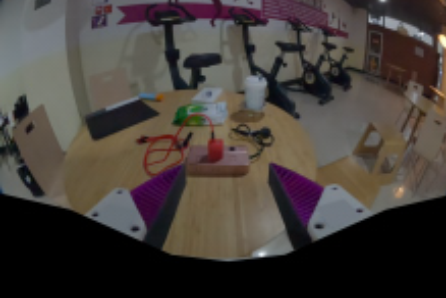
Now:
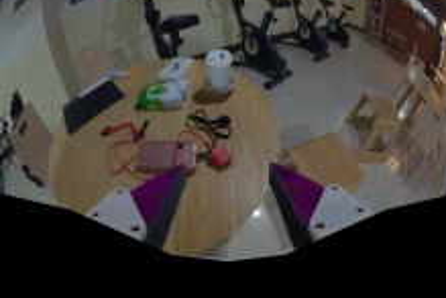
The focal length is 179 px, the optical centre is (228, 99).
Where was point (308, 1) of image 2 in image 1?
[312, 47]
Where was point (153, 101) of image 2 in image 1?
[194, 116]
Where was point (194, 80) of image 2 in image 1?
[227, 105]
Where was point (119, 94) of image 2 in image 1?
[152, 112]
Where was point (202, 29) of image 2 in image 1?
[214, 74]
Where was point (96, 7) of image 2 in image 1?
[116, 36]
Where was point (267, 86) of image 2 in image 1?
hidden
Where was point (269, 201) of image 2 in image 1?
hidden
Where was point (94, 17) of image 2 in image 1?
[113, 46]
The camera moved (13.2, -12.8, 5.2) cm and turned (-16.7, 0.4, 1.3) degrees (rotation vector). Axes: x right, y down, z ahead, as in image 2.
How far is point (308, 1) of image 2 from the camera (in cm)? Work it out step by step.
Same point in image 1: (312, 47)
Lens distortion: too large to triangulate
Depth by eye ~ 333.3 cm
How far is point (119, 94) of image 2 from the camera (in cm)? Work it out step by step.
Same point in image 1: (152, 112)
Lens distortion: too large to triangulate
Depth by eye ~ 65.7 cm
